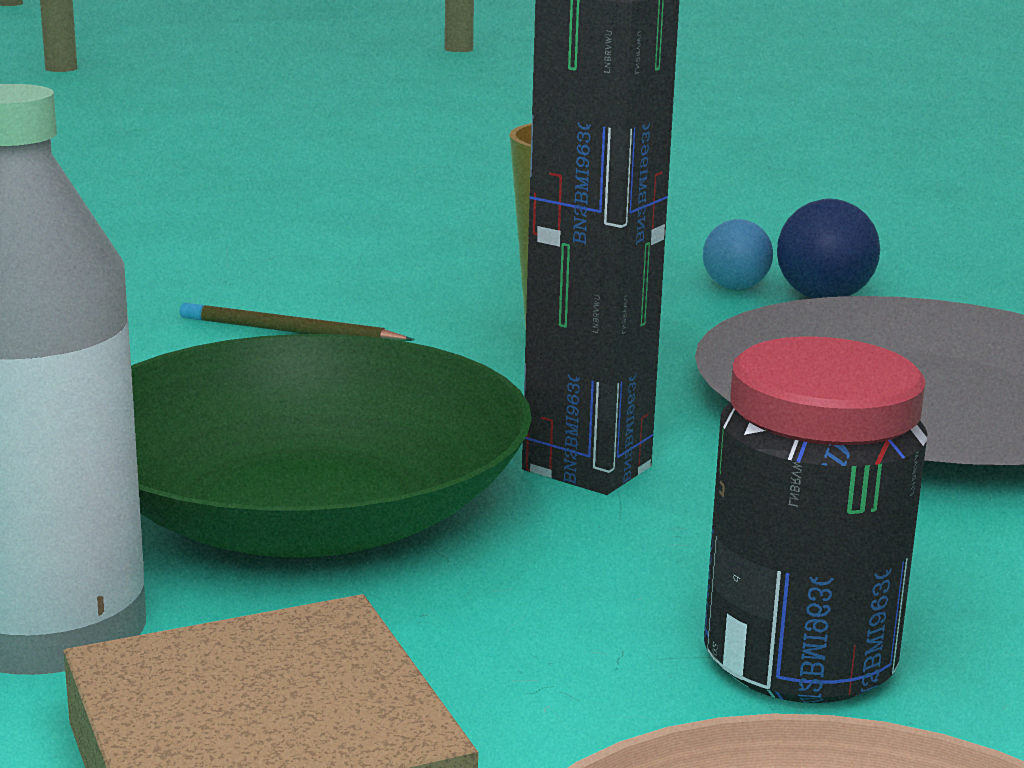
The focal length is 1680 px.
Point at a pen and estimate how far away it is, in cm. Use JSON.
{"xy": [283, 322], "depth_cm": 87.1}
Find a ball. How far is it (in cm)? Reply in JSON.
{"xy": [828, 249], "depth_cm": 91.0}
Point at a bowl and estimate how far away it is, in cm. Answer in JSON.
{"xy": [317, 440], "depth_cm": 72.7}
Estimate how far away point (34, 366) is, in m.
0.519
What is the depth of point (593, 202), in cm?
65.9
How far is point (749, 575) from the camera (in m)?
0.540
